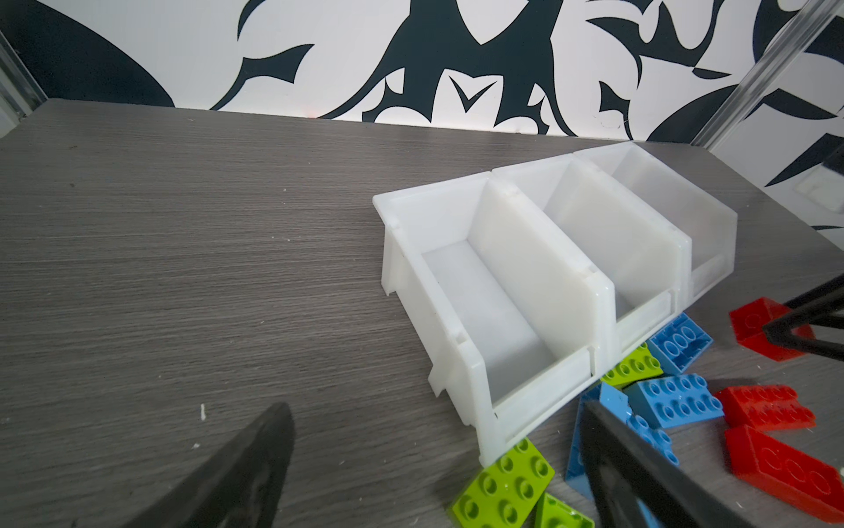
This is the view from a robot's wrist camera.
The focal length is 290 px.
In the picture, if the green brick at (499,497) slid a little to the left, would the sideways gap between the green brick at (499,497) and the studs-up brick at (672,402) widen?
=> yes
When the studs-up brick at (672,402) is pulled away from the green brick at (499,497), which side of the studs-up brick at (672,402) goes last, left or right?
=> left
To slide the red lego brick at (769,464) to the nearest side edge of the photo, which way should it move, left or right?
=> right
